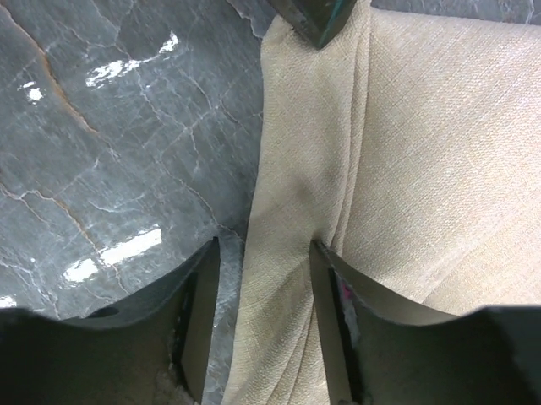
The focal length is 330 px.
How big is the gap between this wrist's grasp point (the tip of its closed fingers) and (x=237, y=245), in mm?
14

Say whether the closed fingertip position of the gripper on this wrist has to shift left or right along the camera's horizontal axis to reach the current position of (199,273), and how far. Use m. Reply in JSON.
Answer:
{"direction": "left", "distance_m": 0.020}

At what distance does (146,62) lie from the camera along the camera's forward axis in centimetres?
12.7

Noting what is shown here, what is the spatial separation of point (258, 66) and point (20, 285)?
5.50 inches

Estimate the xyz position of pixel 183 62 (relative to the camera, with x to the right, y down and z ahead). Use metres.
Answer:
(-0.033, -0.055, 0.129)

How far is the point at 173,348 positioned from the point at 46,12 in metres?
0.124

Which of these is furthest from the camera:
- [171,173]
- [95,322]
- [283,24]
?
[171,173]

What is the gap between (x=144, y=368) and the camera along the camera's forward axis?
0.060 meters

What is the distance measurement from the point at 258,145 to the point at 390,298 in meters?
0.086

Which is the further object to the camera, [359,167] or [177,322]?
[359,167]

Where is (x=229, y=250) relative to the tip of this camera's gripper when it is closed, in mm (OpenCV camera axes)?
(-17, 1, 6)

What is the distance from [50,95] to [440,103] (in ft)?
0.488

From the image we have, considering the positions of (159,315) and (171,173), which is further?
(171,173)

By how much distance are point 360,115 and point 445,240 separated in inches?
2.52

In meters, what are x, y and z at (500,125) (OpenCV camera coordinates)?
(0.090, -0.030, 0.127)

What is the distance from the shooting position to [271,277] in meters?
0.150

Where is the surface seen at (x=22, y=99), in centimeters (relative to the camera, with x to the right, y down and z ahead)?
(-9.3, -3.9, 12.3)

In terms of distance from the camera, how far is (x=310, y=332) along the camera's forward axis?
0.511ft

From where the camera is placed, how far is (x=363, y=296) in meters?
0.084

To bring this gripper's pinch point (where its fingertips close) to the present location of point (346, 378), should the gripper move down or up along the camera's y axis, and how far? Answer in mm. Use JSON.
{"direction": "down", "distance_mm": 24}

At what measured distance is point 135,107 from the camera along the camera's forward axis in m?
0.131

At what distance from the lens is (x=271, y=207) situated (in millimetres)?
143

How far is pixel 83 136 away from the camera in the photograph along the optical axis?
13.1cm

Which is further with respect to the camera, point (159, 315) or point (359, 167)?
point (359, 167)

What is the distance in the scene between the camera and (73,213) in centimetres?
13.8

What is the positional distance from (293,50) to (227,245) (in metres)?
0.088

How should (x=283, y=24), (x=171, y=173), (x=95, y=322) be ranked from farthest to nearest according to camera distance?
(x=171, y=173) → (x=283, y=24) → (x=95, y=322)
